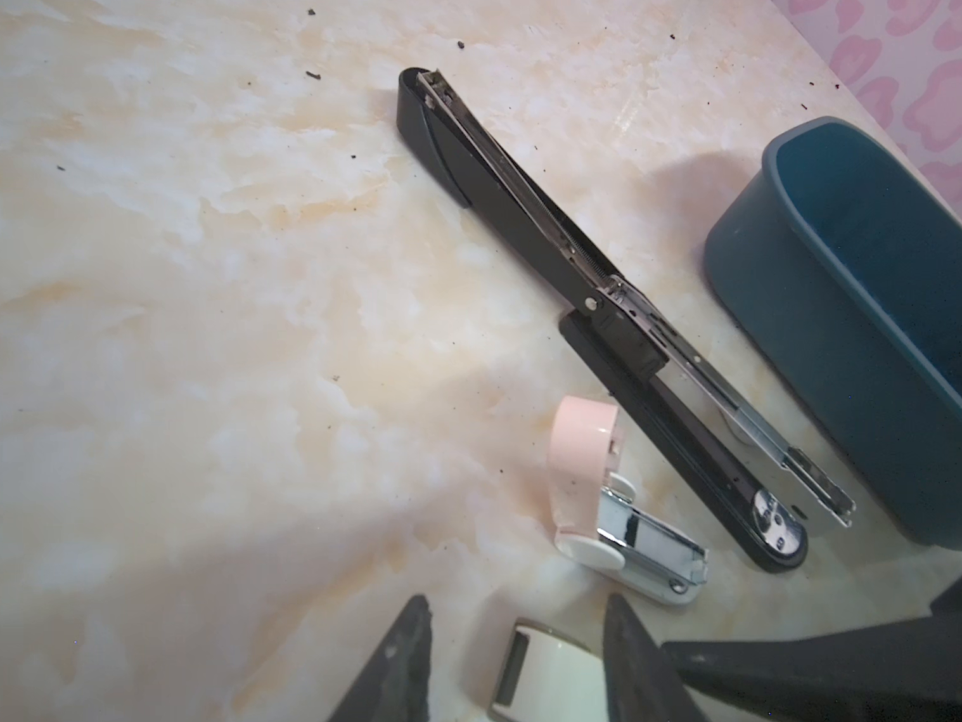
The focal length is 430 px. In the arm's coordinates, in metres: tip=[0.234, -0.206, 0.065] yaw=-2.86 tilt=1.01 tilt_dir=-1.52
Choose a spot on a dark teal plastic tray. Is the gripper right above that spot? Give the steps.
Dark teal plastic tray: at (959, 340)
Spot straight below the gripper: (449, 622)
Offset right in the picture: about 0.341 m
Offset up in the picture: about 0.157 m
Picture right, in the arm's axes = (cos(yaw), sin(yaw)) = (cos(-2.86), sin(-2.86)) = (-0.961, -0.278)
Picture up, in the arm's axes = (-sin(yaw), cos(yaw)) = (0.278, -0.961)
Move = offset right * picture right + offset up * picture up = 0.341 * (-0.961, -0.278) + 0.157 * (0.278, -0.961) = (-0.284, -0.246) m
Target = tip + move = (0.234, -0.206) + (-0.284, -0.246) = (-0.050, -0.452) m
Distance to move = sqrt((-0.284)^2 + (-0.246)^2) = 0.376 m
Lined up (within 0.02 m)? 0.376 >= 0.02, so no
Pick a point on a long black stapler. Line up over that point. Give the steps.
Long black stapler: at (634, 350)
Spot straight below the gripper: (449, 622)
Offset right in the picture: about 0.074 m
Offset up in the picture: about 0.102 m
Picture right, in the arm's axes = (cos(yaw), sin(yaw)) = (cos(-2.86), sin(-2.86)) = (-0.961, -0.278)
Picture up, in the arm's axes = (-sin(yaw), cos(yaw)) = (0.278, -0.961)
Move = offset right * picture right + offset up * picture up = 0.074 * (-0.961, -0.278) + 0.102 * (0.278, -0.961) = (-0.043, -0.119) m
Target = tip + move = (0.234, -0.206) + (-0.043, -0.119) = (0.191, -0.325) m
Distance to move = sqrt((-0.043)^2 + (-0.119)^2) = 0.127 m
Lined up before moving (within 0.02 m)? 0.127 >= 0.02, so no
